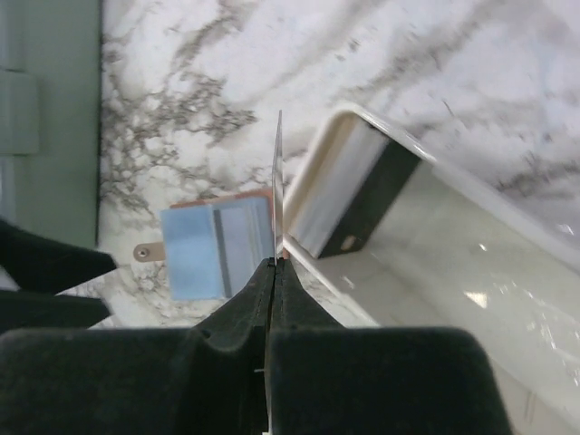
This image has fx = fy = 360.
Camera distance of point (519,406)? I need it in metres.
=> Depth: 0.200m.
Estimate the real-world distance between point (206,407) and point (549,309). I need it in metres.
=> That's roughly 0.217m.
Point (206,407) nearer to the lens than point (322,319)? Answer yes or no.
=> yes
What depth does the camera see point (129,40) at? I need it in metres.
=> Roughly 0.422m.
Measure how far point (129,40) and point (230,104) are from each other. I need it in metres.
=> approx 0.198m
Based on this photo, what's the distance between point (519,406) and point (322,319)? I need it in metres.
=> Around 0.188m, point to point.
Estimate the distance between the camera and point (230,104). I need it in metres.
=> That's 0.331m.
